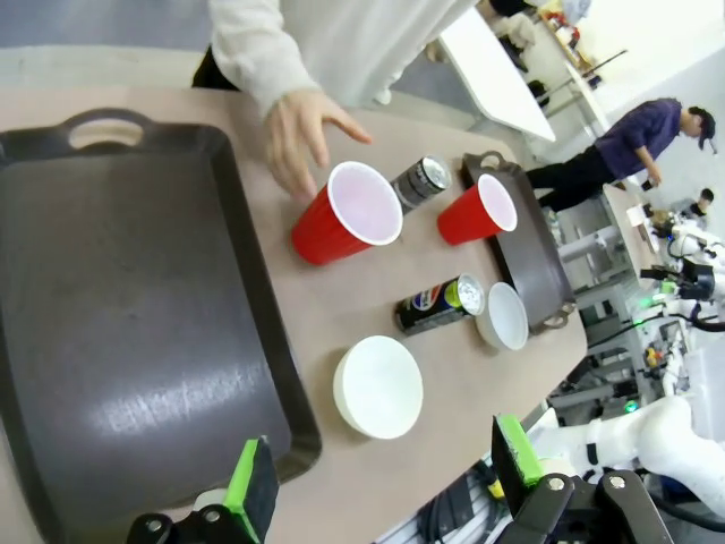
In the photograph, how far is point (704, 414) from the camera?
4.972 feet

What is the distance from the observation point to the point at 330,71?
0.59m

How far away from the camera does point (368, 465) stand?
44.3cm

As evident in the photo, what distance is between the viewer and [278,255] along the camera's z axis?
463mm

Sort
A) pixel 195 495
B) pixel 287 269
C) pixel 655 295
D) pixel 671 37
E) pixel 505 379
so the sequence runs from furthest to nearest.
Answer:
1. pixel 671 37
2. pixel 655 295
3. pixel 505 379
4. pixel 287 269
5. pixel 195 495

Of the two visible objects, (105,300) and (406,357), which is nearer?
(105,300)

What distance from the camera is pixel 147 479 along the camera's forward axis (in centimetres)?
29.3

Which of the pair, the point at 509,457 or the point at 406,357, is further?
the point at 406,357

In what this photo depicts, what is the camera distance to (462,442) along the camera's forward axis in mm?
550

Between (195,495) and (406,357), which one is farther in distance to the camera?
(406,357)

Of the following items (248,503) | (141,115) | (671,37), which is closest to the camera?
(248,503)

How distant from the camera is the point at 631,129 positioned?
183.4 centimetres

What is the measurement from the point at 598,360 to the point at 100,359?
2.85 m

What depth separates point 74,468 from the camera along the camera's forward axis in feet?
0.84

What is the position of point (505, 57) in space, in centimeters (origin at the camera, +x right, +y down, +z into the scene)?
(61.3, -94.3, 150.6)

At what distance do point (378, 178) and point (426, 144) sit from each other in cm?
34.7

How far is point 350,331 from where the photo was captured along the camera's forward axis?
492mm

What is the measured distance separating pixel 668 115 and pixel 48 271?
2.61 meters

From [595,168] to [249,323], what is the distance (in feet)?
7.58

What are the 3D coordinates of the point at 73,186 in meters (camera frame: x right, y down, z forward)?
(-0.284, -0.090, 0.327)

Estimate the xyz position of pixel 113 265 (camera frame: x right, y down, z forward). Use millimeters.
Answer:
(-232, -12, 336)

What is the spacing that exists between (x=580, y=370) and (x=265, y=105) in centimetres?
272.5

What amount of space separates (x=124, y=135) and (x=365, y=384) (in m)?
0.38
